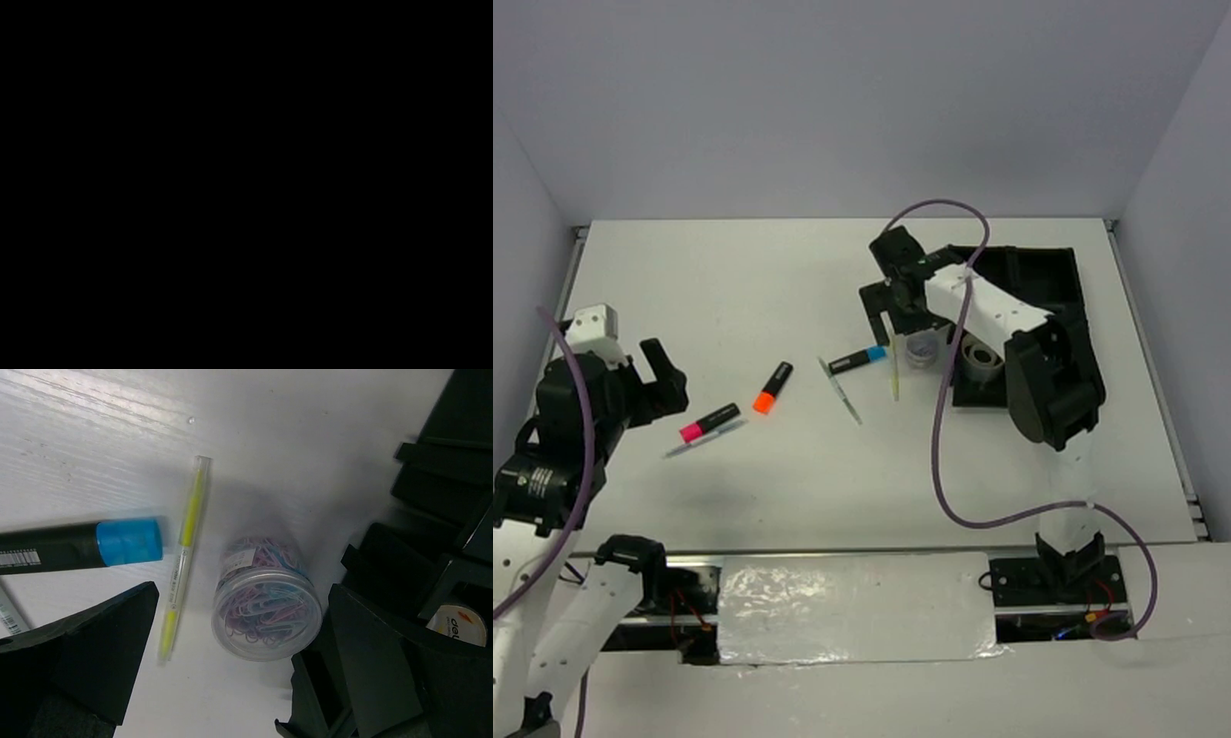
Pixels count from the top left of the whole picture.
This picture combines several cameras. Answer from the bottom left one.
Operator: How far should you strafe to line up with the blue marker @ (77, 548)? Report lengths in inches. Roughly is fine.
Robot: Left 4in.
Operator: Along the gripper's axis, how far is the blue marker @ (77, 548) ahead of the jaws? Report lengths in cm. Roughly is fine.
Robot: 3cm.
